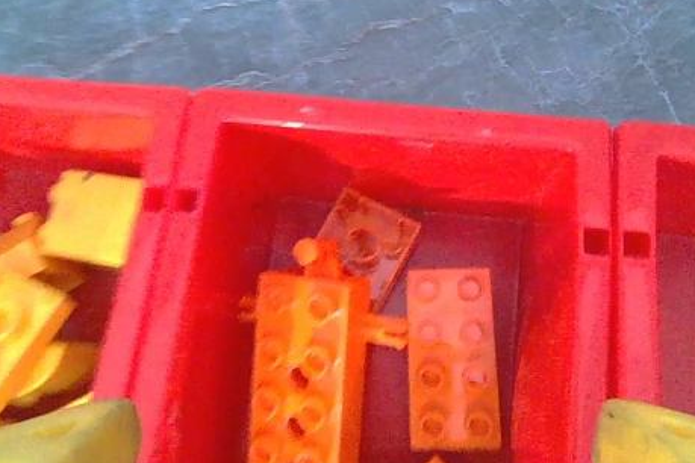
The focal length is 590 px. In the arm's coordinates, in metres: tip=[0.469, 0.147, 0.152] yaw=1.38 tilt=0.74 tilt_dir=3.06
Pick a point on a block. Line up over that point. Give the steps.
Block: pixel (453, 366)
Spot straight below the gripper: (404, 401)
Offset right in the picture ≈ 0.018 m
Offset up in the picture ≈ 0.013 m
Picture right, in the arm's axes = (cos(yaw), sin(yaw)) = (cos(1.38), sin(1.38)) = (0.190, 0.982)
Picture up, in the arm's axes = (-sin(yaw), cos(yaw)) = (-0.982, 0.190)
Move = offset right × picture right + offset up × picture up = 0.018 × (0.190, 0.982) + 0.013 × (-0.982, 0.190) = (-0.009, 0.020) m
Goal = tip + move = (0.469, 0.147) + (-0.009, 0.020) = (0.460, 0.167) m
Length of the move = √((-0.009)² + 0.020²) = 0.022 m
Already lined up (within 0.02 m)? 0.022 ≥ 0.02, so no
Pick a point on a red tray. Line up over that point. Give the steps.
Red tray: pixel (506, 189)
Spot straight below the gripper: (404, 401)
Offset right in the picture ≈ 0.037 m
Offset up in the picture ≈ 0.068 m
Picture right, in the arm's axes = (cos(yaw), sin(yaw)) = (cos(1.38), sin(1.38)) = (0.190, 0.982)
Picture up, in the arm's axes = (-sin(yaw), cos(yaw)) = (-0.982, 0.190)
Move = offset right × picture right + offset up × picture up = 0.037 × (0.190, 0.982) + 0.068 × (-0.982, 0.190) = (-0.060, 0.049) m
Goal = tip + move = (0.469, 0.147) + (-0.060, 0.049) = (0.409, 0.196) m
Length of the move = √((-0.060)² + 0.049²) = 0.077 m
Already lined up (within 0.02 m)? 0.077 ≥ 0.02, so no
